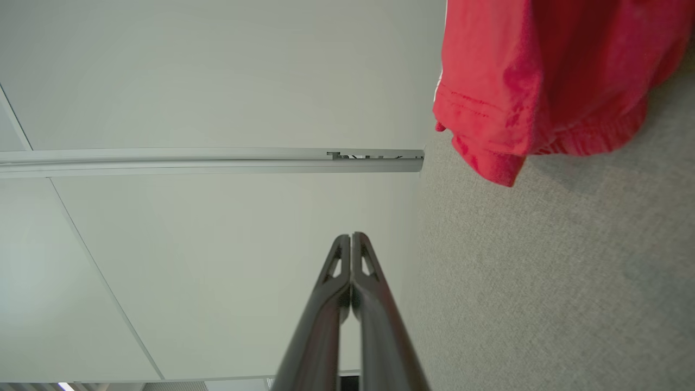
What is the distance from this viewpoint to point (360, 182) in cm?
69.1

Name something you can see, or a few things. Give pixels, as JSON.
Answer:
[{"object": "garment", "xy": [543, 76]}]
